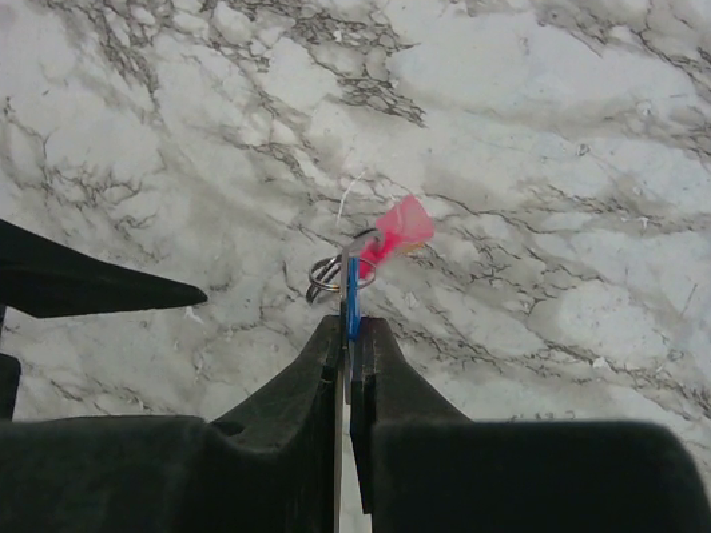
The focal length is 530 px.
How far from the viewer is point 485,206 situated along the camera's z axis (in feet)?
1.106

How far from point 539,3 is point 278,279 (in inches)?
10.00

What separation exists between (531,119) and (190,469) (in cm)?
34.2

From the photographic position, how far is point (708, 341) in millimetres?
302

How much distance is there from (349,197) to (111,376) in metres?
0.220

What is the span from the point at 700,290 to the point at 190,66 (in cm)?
37.9

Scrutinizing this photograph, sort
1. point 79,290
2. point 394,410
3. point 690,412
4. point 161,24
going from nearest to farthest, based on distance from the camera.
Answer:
point 394,410
point 79,290
point 690,412
point 161,24

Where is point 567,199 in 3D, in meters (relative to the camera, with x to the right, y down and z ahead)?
(0.134, -0.042, 0.326)

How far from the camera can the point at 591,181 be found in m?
0.323

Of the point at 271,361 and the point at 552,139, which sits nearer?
the point at 552,139

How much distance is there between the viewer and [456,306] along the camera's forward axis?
33.8 cm

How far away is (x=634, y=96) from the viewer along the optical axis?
320mm

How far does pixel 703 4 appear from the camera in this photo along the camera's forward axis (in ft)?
1.028

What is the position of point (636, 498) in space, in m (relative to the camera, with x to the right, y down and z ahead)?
(0.017, 0.014, 0.031)

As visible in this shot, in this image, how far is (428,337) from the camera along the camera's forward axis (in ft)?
1.119

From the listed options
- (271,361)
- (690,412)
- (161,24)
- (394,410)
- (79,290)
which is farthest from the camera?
(161,24)

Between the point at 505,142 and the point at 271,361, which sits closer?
the point at 505,142

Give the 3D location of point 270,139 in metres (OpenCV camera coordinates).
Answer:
(-0.060, -0.090, 0.375)

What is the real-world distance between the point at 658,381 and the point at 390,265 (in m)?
0.178

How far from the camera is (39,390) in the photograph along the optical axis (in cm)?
40.8

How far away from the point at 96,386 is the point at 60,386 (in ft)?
0.103

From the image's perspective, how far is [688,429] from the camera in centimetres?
30.1

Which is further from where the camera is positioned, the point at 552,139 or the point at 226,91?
the point at 226,91
